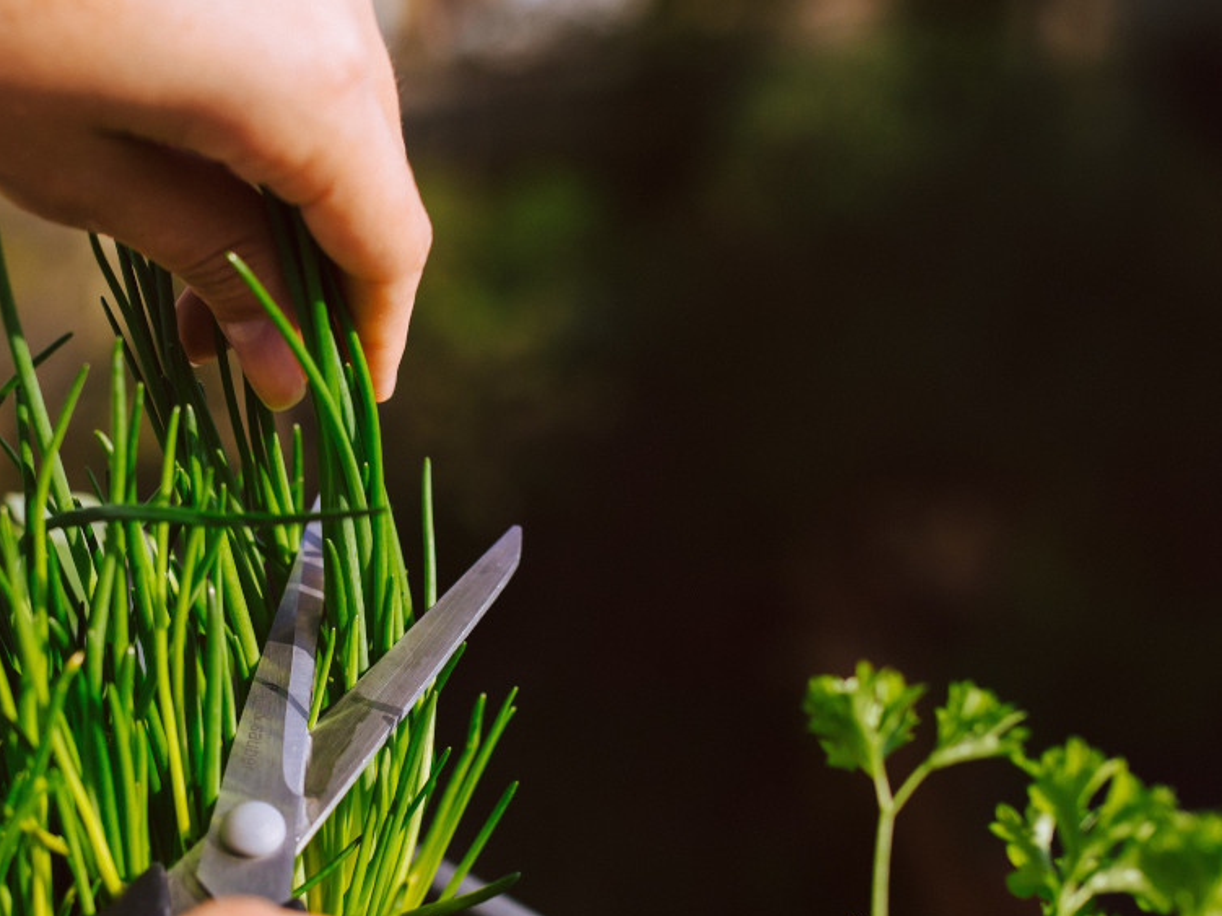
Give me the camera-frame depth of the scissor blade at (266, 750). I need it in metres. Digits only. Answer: 0.286
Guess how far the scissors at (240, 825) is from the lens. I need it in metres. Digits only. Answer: 0.264
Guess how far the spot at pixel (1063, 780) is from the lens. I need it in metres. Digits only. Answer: 0.243
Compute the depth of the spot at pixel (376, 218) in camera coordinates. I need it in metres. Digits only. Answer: 0.278
